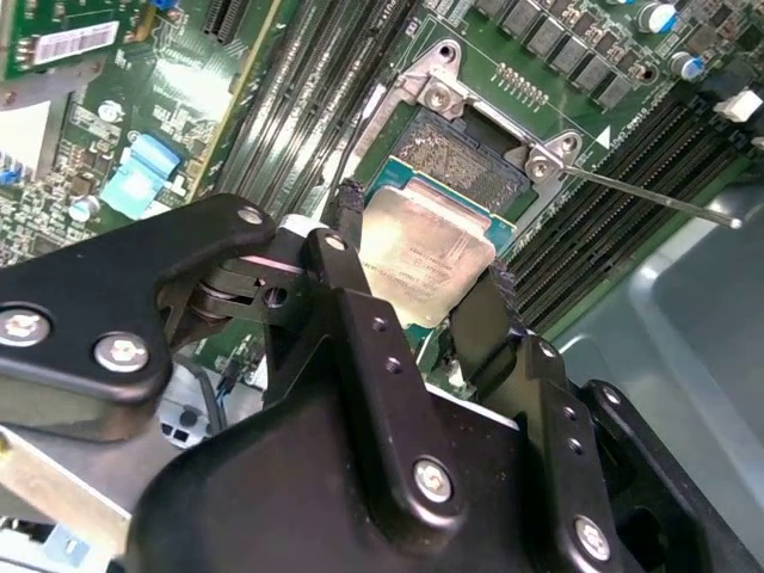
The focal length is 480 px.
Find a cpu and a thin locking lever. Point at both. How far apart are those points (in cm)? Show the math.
Cpu: at (424, 244), depth ≈ 14.2 cm
Thin locking lever: at (649, 196), depth ≈ 13.4 cm
Difference in the image plane ≈ 6.5 cm
Depth difference = 14.2 - 13.4 = 0.8 cm
Distance = √(difference in the image plane² + depth difference²) = √(6.5² + 0.8²) = 6.5 cm
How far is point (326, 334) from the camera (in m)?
0.09
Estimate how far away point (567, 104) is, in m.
0.17
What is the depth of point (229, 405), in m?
0.28
